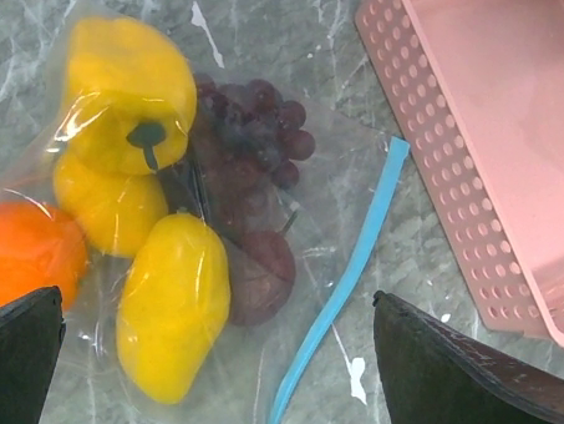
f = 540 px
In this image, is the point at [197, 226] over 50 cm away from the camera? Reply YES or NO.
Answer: NO.
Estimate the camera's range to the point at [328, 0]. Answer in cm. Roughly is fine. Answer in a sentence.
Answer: From the lens, the point at [328, 0] is about 45 cm away.
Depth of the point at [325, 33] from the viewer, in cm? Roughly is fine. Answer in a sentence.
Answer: In camera coordinates, the point at [325, 33] has a depth of 44 cm.
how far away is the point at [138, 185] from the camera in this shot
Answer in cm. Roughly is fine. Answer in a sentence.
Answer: Measured from the camera, the point at [138, 185] is 31 cm away.
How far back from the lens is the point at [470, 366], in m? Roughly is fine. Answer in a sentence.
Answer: From the viewpoint of this photo, the point at [470, 366] is 0.09 m away.
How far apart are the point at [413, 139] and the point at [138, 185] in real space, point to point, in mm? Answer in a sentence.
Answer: The direct distance between the point at [413, 139] and the point at [138, 185] works out to 215 mm.
